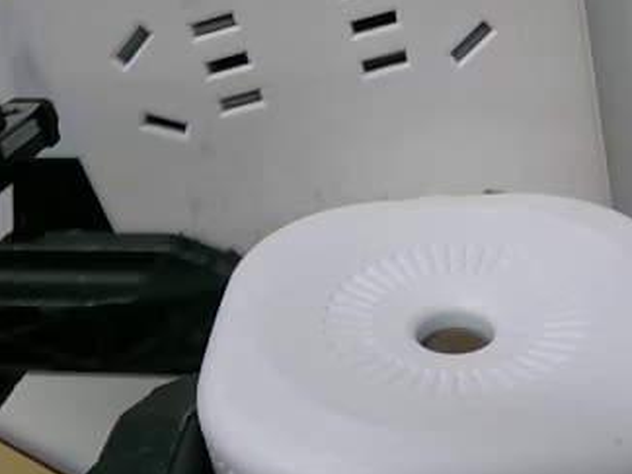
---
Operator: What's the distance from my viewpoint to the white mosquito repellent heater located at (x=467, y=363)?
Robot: 76 millimetres
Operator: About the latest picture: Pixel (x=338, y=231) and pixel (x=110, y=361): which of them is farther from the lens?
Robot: pixel (x=110, y=361)
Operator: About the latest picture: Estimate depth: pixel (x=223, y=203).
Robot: 129 millimetres
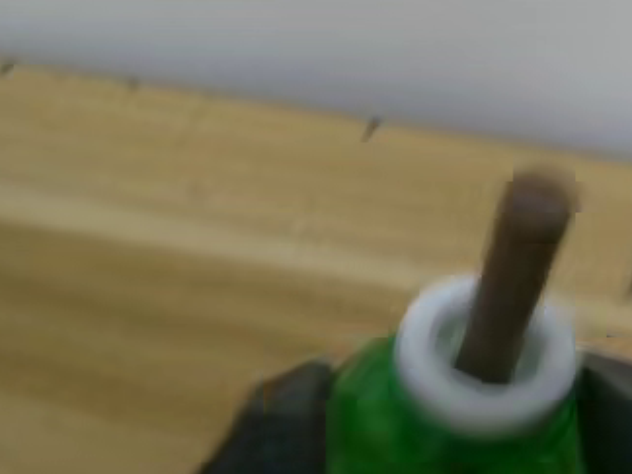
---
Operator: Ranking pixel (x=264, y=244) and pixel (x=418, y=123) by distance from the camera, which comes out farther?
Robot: pixel (x=418, y=123)
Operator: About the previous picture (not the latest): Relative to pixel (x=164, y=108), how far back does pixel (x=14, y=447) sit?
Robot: 346 millimetres
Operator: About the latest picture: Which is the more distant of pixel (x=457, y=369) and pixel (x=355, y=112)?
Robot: pixel (x=355, y=112)
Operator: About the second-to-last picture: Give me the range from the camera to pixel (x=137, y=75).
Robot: 122 millimetres
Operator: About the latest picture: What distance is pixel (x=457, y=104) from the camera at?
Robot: 204 millimetres
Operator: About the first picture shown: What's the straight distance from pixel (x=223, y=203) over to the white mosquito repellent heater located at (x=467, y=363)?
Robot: 64 millimetres
